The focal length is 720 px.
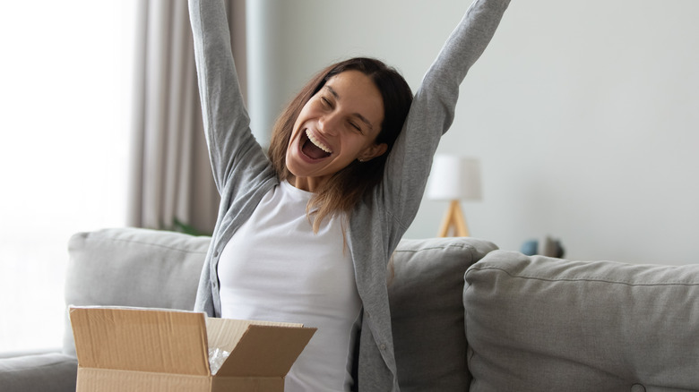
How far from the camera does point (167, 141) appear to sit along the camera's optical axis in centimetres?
391

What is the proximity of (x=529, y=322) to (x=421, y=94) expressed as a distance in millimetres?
453

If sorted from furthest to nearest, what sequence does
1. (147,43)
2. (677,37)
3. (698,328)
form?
(147,43), (677,37), (698,328)

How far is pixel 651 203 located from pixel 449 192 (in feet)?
2.98

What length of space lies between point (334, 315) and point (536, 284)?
1.18 ft

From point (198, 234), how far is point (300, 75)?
4.00 feet

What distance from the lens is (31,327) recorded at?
10.9 ft

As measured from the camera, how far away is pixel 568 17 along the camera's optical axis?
11.5ft

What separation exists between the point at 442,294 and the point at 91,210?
2.73m

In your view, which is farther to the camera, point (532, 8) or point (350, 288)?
point (532, 8)

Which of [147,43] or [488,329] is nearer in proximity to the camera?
[488,329]

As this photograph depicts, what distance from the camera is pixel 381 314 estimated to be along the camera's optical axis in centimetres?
126

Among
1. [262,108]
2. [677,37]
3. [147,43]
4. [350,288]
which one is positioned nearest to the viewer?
[350,288]

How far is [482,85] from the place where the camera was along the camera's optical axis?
12.3ft

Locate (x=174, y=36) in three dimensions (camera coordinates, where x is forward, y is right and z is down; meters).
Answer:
(3.90, -0.95, -0.87)

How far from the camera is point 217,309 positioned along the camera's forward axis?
1.39 metres

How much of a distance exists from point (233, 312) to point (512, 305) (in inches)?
19.8

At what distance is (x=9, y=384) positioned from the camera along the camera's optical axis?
1.52m

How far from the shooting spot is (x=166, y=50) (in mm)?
3871

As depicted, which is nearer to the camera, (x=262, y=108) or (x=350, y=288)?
(x=350, y=288)

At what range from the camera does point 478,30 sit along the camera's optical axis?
1.32 m

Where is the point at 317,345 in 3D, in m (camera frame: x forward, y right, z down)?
(1.28, -0.06, 0.27)

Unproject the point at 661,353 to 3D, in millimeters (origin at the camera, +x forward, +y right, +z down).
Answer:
(1111, 482, 243)
